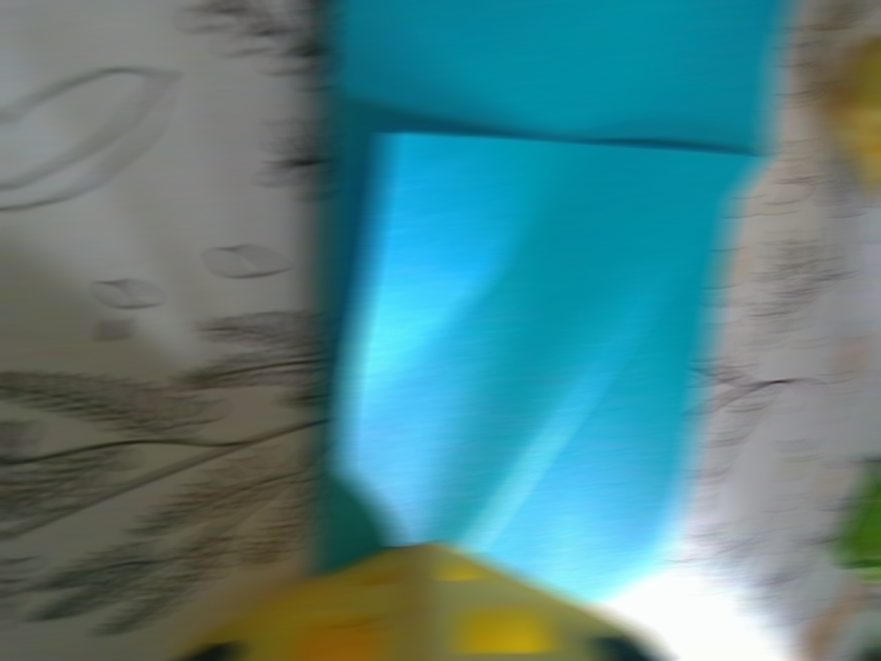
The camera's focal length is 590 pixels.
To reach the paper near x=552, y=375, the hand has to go right.
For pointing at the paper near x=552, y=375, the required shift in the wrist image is up.
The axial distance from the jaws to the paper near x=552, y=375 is 2.1 centimeters.
